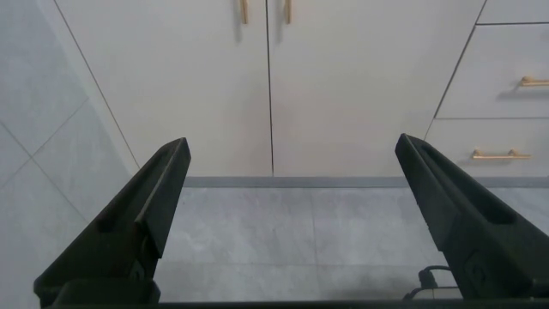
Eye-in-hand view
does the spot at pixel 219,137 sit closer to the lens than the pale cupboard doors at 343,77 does No
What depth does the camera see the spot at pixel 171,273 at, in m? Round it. Estimated at 0.78 meters.
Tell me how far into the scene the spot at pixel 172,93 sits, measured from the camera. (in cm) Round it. It's roughly 67 centimeters from the lens.
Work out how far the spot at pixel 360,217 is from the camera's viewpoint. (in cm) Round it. Somewhere near 89 centimeters.
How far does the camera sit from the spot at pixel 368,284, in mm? 750 millimeters, roughly.
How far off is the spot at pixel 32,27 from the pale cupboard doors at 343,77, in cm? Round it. It's about 63 centimeters.
